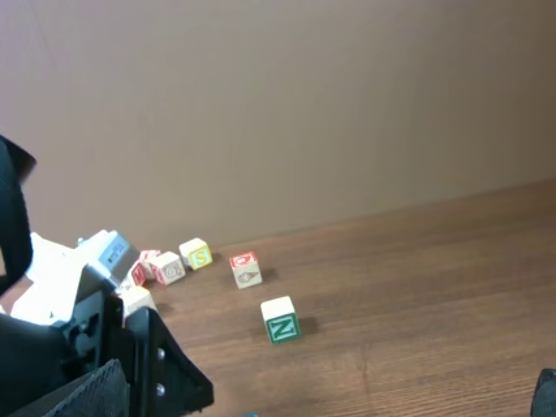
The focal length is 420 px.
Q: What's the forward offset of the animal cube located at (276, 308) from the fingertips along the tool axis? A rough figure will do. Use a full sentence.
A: Looking down the gripper's axis, the fingertips are behind the animal cube located at (276, 308) by 11 in.
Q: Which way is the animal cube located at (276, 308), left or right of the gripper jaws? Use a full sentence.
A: To center on the animal cube located at (276, 308), the arm must translate left.
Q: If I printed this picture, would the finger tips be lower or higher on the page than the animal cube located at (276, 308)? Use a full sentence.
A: The finger tips are lower in the picture.
